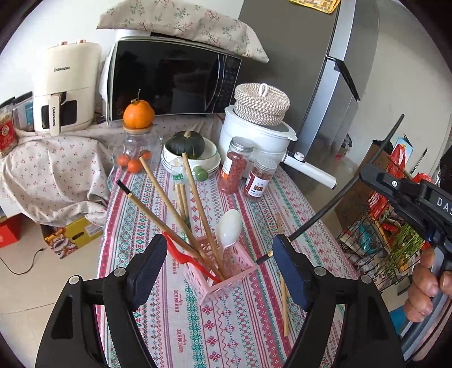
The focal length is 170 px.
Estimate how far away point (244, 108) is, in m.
0.42
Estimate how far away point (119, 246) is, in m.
0.28
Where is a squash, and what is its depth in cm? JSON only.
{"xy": [190, 142], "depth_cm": 44.8}
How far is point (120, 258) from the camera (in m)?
0.27
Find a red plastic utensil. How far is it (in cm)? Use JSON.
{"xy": [182, 258], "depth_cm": 17.0}
